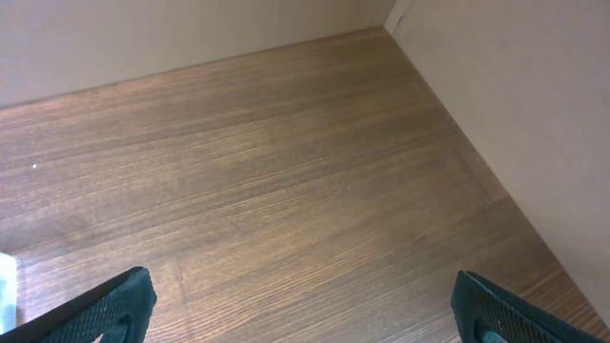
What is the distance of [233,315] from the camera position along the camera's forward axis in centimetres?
35.1

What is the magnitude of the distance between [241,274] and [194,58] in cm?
34.1

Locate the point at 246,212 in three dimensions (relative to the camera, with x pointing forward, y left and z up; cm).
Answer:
(40.6, 7.3, -5.6)

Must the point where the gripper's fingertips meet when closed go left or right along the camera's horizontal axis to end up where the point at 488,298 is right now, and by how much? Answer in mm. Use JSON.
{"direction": "right", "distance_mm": 47}

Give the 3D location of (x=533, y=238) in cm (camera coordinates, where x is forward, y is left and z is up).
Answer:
(45.5, -34.4, -10.2)

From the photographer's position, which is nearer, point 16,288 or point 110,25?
point 16,288

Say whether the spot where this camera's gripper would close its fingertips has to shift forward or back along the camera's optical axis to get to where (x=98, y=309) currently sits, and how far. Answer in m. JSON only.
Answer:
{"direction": "back", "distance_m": 0.024}

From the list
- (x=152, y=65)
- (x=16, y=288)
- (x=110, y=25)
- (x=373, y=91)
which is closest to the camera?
(x=16, y=288)

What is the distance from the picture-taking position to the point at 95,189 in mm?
391

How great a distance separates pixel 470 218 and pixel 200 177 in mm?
393

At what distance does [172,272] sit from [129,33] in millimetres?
314

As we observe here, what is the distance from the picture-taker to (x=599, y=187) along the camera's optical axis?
37.7 centimetres

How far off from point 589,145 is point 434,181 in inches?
7.25

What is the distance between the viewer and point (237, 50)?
1.684 feet

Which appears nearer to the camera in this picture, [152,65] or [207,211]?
[207,211]

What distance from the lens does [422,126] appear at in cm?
51.9

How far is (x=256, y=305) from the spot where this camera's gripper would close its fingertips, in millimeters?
296

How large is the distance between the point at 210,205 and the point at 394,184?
0.264 m

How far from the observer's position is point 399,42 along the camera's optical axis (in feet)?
1.966

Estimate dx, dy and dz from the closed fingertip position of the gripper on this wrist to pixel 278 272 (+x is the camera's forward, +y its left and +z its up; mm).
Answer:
(285, 28, -90)

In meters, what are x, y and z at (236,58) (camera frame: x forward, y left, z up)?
(0.522, 0.110, 0.189)

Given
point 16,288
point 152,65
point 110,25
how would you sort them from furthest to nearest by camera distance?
1. point 152,65
2. point 110,25
3. point 16,288

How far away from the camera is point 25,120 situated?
0.417 meters

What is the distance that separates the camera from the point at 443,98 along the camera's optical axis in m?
0.546

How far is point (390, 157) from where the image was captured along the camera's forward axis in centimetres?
48.0

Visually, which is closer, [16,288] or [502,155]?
[16,288]

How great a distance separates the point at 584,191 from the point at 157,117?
1.916 feet
